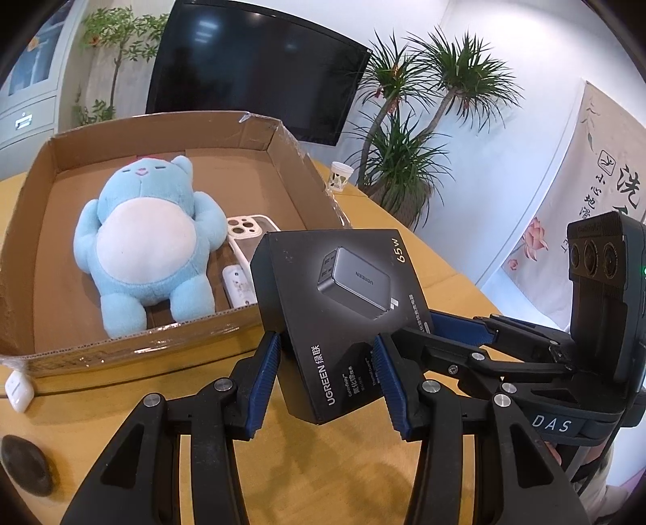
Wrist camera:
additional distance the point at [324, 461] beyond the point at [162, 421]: 126 mm
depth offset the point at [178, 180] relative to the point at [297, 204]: -173 mm
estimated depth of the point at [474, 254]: 1568 mm
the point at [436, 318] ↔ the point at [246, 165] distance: 396 mm
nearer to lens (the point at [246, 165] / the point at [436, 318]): the point at [436, 318]
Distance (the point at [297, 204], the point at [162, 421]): 375 mm
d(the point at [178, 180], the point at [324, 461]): 319 mm
